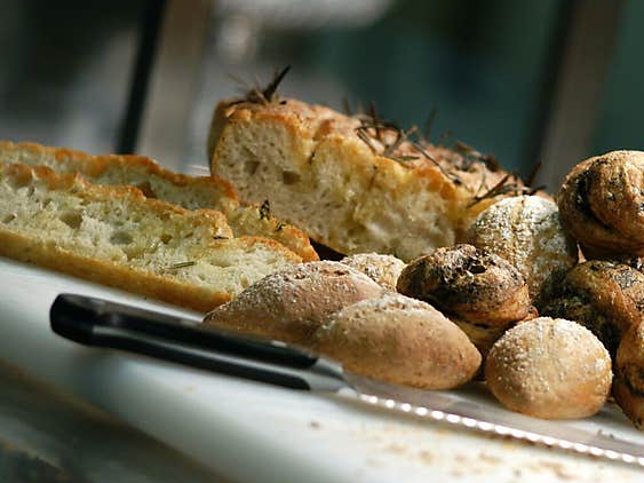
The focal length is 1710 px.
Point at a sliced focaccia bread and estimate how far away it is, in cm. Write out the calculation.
Location: (352, 176)
Opposite edges: (208, 140), (515, 192)
Size in the image = sqrt((515 - 208)^2 + (192 - 140)^2) = 311 px
True size: about 13.9 cm
Distance from the camera = focal length * true size / size in the image = 1710 * 13.9 / 311 = 76.4 cm
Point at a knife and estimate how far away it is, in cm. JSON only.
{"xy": [399, 397], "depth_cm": 57.5}
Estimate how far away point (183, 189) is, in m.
0.746
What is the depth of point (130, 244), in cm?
68.1
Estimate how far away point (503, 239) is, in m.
0.665
